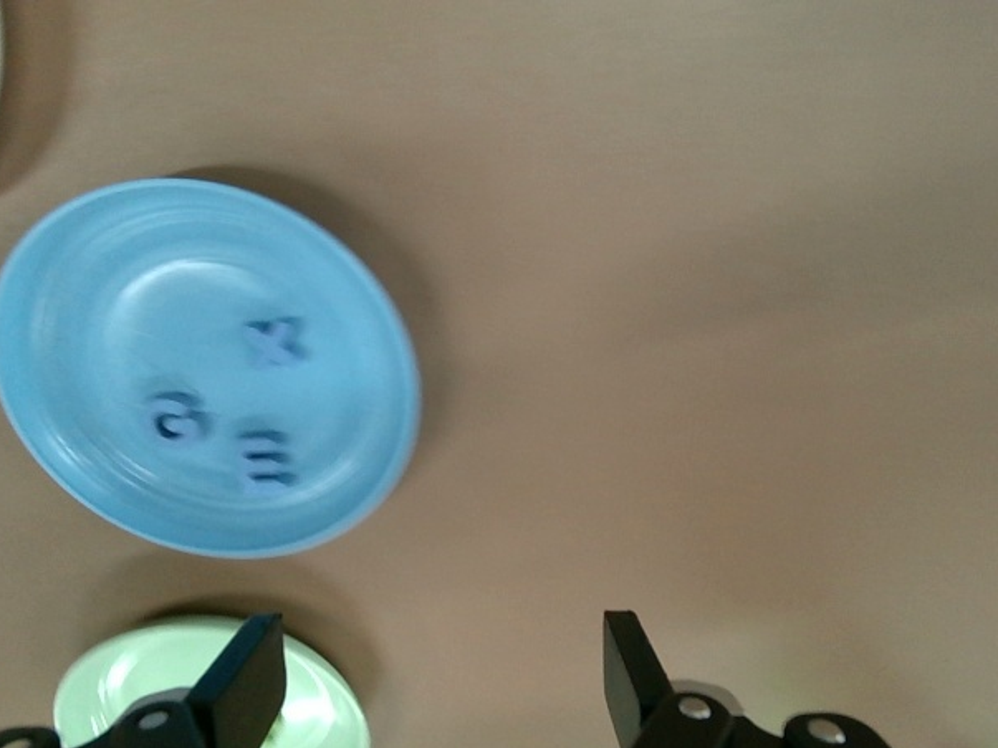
left/right distance from the fingertips to the blue plate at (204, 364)
Tell me briefly.
I'd say 12.9 cm left.
Robot, how far forward along the approach axis is the blue plate from your fingertips? Tell me briefly.
Approximately 16.7 cm.
